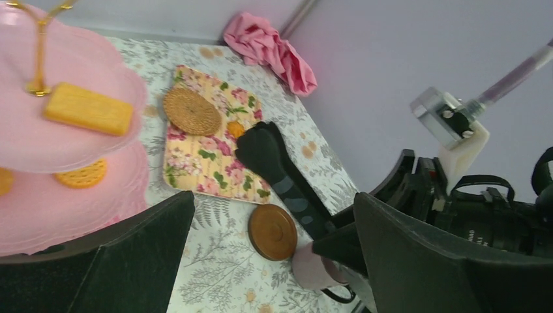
<question>Relative to the woven disc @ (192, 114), is a rightward gripper move in the camera view a move toward or away from it?
(A) away from
(B) toward</question>
<answer>A</answer>
<question>Spin the picture a full turn in its own plane. Which side of the woven disc is the orange biscuit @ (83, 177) on then, right or left?
(A) left
(B) right</question>
<answer>A</answer>
<question>If a ripple spread out evenly in all directions from the camera, which object would it pass first, the woven disc or the orange biscuit?
(A) the woven disc
(B) the orange biscuit</question>
<answer>B</answer>
<question>In the OpenGL convention, where the camera looks down the negative z axis, which object has a z value nearer to zero, the orange biscuit or the woven disc?
(A) the woven disc
(B) the orange biscuit</question>
<answer>B</answer>
<question>A scanner reads this picture one horizontal line at a time, beginning with the top line. Which of the orange biscuit or the woven disc does it reach first?
(A) the orange biscuit
(B) the woven disc</question>
<answer>B</answer>
